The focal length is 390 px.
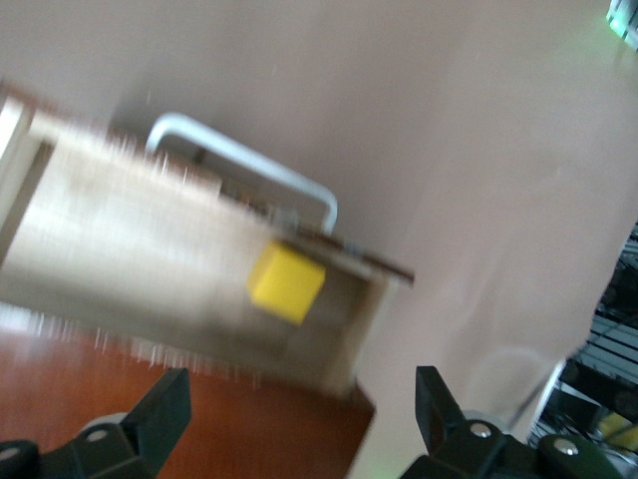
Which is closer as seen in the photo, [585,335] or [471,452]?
[471,452]

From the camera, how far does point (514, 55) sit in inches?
22.13

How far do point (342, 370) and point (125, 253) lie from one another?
0.724ft

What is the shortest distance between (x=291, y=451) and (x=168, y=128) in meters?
0.355

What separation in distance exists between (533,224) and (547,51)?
26.3 cm

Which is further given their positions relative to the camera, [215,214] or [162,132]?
[162,132]

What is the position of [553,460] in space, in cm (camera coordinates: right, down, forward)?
(5.6, 5.2, 9.2)

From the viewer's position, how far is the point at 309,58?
1.545ft

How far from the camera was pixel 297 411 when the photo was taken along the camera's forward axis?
307 millimetres

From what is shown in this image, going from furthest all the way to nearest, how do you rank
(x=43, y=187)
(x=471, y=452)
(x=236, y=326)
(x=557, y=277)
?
(x=557, y=277)
(x=236, y=326)
(x=43, y=187)
(x=471, y=452)

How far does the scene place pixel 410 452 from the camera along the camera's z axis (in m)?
0.620

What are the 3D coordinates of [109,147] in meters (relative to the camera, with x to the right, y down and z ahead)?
(-0.152, -0.069, 0.274)

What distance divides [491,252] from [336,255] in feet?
1.181

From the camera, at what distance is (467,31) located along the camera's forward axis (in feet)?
1.746

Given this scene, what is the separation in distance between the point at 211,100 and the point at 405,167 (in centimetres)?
26.6

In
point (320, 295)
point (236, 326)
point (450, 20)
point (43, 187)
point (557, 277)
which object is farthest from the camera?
point (557, 277)

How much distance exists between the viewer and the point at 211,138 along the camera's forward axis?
45.1cm

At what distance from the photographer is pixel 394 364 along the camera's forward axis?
1.912 feet

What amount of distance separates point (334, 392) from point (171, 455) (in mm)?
132

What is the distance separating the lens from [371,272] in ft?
1.226

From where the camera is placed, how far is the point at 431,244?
1.867 ft

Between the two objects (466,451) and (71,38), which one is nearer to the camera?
(466,451)

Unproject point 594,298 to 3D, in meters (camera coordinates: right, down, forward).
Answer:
(0.497, 0.100, 0.698)
